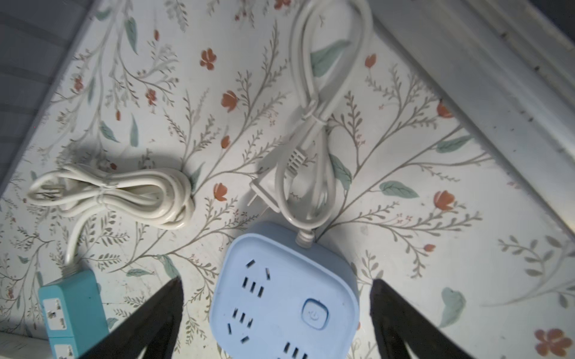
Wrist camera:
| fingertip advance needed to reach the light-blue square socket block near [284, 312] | 0.9 in |
